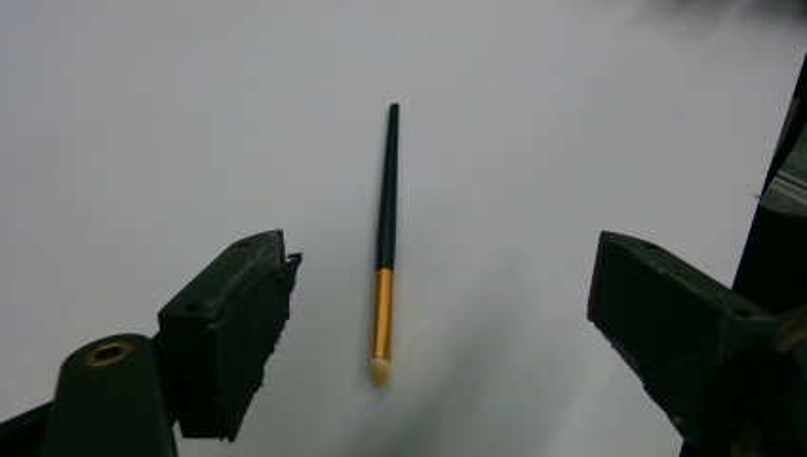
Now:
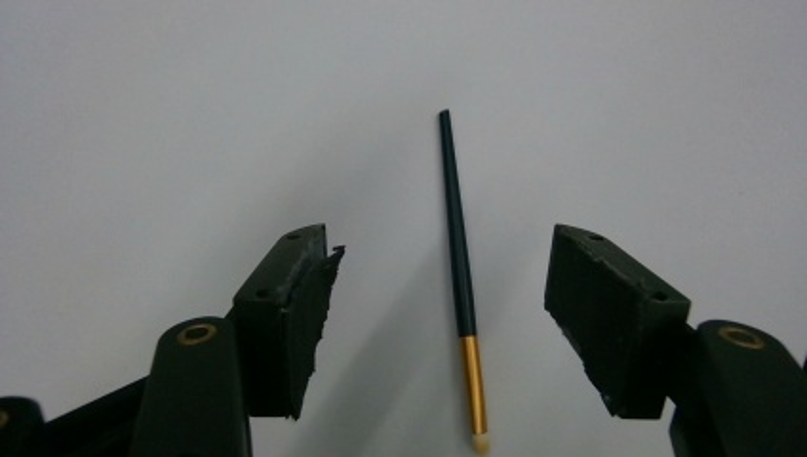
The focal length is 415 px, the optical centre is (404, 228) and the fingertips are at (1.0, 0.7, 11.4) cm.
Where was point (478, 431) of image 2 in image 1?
[379, 355]
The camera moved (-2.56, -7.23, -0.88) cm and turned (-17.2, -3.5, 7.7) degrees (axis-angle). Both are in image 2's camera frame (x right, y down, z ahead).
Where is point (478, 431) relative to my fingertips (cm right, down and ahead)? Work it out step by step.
Match in image 1: (379, 355)
Lens distortion: small
With the camera's turn undone = (379, 355) rotated by (17.2, 3.5, -7.7) degrees = (413, 227)
Parallax in y = 227 − 431 = -204 px
Pixels from centre = 227 − 228 = -1 px
Depth = (focal length × move down − pixels from centre × move ahead) ÷ parallax = (415 × (-7.23) − (-1) × (-0.88)) ÷ (-204) = (-3000.45 − 0.88) ÷ (-204) = -3001.33 ÷ (-204) = 14.7 cm
Right of the camera = (x − centre x) × depth ÷ focal length = (478 − 404) × 14.7 ÷ 415 = 2.6 cm
Down from the camera = (y − centre y) × depth ÷ focal length = (431 − 228) × 14.7 ÷ 415 = 7.2 cm
Offset = (right, down, depth) − fingertips = (2.6, 7.2, 14.7) − (1.0, 0.7, 11.4) = (1.6, 6.5, 3.3) cm
Between the fingers? no
